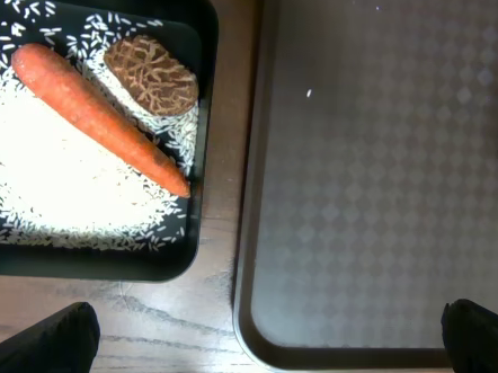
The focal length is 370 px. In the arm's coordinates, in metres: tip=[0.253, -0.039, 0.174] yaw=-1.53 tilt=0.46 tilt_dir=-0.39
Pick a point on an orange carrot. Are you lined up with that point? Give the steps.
Orange carrot: pixel (47, 73)
Spot straight below the gripper: (221, 225)
Offset right in the image ≈ -0.107 m
Offset up in the image ≈ 0.098 m
Image right, in the arm's axes = (cos(yaw), sin(yaw)) = (cos(-1.53), sin(-1.53)) = (0.041, -0.999)
Image up, in the arm's axes = (-sin(yaw), cos(yaw)) = (0.999, 0.041)
Move = offset right × image right + offset up × image up = -0.107 × (0.041, -0.999) + 0.098 × (0.999, 0.041) = (0.094, 0.111) m
New position = tip + move = (0.253, -0.039) + (0.094, 0.111) = (0.347, 0.072) m
Length of the move = √(0.094² + 0.111²) = 0.145 m
Lined up (within 0.02 m)? 0.145 ≥ 0.02, so no
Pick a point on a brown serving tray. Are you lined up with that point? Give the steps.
Brown serving tray: pixel (385, 218)
Spot straight below the gripper: (221, 225)
Offset right in the image ≈ 0.132 m
Offset up in the image ≈ 0.004 m
Image right, in the arm's axes = (cos(yaw), sin(yaw)) = (cos(-1.53), sin(-1.53)) = (0.041, -0.999)
Image up, in the arm's axes = (-sin(yaw), cos(yaw)) = (0.999, 0.041)
Move = offset right × image right + offset up × image up = 0.132 × (0.041, -0.999) + 0.004 × (0.999, 0.041) = (0.009, -0.132) m
New position = tip + move = (0.253, -0.039) + (0.009, -0.132) = (0.262, -0.171) m
Length of the move = √(0.009² + (-0.132)²) = 0.132 m
Lined up (within 0.02 m)? 0.132 ≥ 0.02, so no
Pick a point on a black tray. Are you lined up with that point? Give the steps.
Black tray: pixel (180, 6)
Spot straight below the gripper: (221, 225)
Offset right in the image ≈ -0.029 m
Offset up in the image ≈ 0.151 m
Image right, in the arm's axes = (cos(yaw), sin(yaw)) = (cos(-1.53), sin(-1.53)) = (0.041, -0.999)
Image up, in the arm's axes = (-sin(yaw), cos(yaw)) = (0.999, 0.041)
Move = offset right × image right + offset up × image up = -0.029 × (0.041, -0.999) + 0.151 × (0.999, 0.041) = (0.150, 0.035) m
New position = tip + move = (0.253, -0.039) + (0.150, 0.035) = (0.403, -0.004) m
Length of the move = √(0.150² + 0.035²) = 0.154 m
Lined up (within 0.02 m)? 0.154 ≥ 0.02, so no
